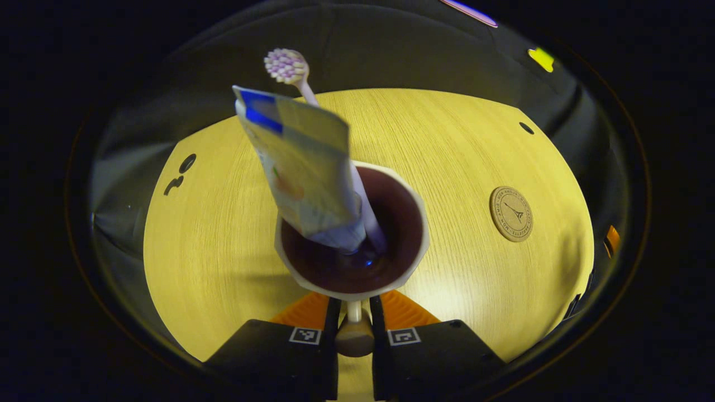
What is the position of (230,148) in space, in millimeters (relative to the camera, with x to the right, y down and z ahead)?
(-221, -115, 242)

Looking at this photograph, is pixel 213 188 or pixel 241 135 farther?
pixel 241 135

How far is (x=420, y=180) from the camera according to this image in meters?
0.21

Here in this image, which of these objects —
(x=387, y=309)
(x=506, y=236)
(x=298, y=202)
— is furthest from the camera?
(x=506, y=236)

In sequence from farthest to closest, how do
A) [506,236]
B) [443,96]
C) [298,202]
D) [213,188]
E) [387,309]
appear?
1. [443,96]
2. [213,188]
3. [506,236]
4. [387,309]
5. [298,202]

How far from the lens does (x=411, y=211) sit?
0.317ft

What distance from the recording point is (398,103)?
274mm

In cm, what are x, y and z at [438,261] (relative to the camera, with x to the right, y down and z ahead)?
(8.7, 6.7, 17.0)

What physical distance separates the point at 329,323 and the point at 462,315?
0.547 ft

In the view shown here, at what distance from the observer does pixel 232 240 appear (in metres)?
0.18

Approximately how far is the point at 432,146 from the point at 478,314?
0.876ft

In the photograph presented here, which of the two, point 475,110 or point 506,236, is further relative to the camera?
point 475,110

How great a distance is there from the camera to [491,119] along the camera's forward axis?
0.891ft

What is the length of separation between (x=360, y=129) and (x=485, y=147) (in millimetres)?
218

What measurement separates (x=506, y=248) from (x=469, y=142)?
19.7cm

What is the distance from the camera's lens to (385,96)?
283 mm

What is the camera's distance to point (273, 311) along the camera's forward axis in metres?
0.15

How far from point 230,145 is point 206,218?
155 millimetres

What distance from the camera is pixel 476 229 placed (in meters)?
0.18

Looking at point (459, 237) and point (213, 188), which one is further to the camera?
point (213, 188)

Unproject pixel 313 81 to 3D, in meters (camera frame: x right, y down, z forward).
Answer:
(-0.079, -0.255, 0.242)

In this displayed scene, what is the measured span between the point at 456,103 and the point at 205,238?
538mm

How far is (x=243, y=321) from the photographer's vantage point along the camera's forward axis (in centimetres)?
13.8
